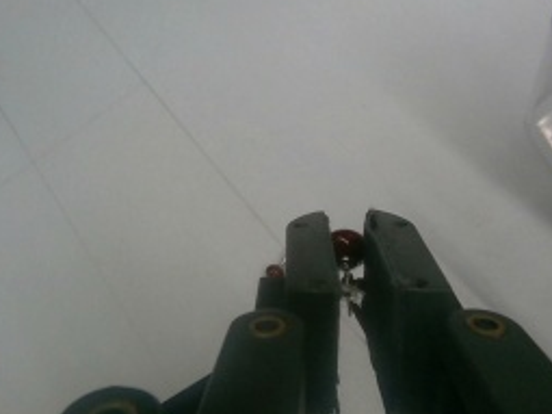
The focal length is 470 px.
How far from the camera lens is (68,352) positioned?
26.5 cm

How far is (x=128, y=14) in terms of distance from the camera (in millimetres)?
363

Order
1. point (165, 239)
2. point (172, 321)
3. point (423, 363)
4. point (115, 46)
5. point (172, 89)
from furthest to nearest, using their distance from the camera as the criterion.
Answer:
point (115, 46) > point (172, 89) > point (165, 239) > point (172, 321) > point (423, 363)

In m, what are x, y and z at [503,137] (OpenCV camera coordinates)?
(0.130, -0.040, 0.263)

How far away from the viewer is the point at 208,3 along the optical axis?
1.150ft

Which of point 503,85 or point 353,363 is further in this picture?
point 503,85

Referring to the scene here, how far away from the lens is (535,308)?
0.22 m

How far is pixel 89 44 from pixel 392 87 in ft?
0.74

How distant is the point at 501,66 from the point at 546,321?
15.5 cm

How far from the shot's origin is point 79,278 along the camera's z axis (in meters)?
0.28

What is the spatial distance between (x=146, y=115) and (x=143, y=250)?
0.10m

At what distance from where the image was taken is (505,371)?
58mm

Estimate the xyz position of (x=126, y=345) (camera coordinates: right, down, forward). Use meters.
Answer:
(-0.081, 0.076, 0.259)

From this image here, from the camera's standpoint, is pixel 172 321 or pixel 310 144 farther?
pixel 310 144

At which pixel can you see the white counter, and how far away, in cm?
(117, 128), 32.1 cm

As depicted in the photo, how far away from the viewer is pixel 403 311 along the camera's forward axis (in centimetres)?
7.4

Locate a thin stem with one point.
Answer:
(349, 278)

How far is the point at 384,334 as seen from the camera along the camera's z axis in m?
0.08

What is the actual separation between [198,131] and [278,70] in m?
0.07
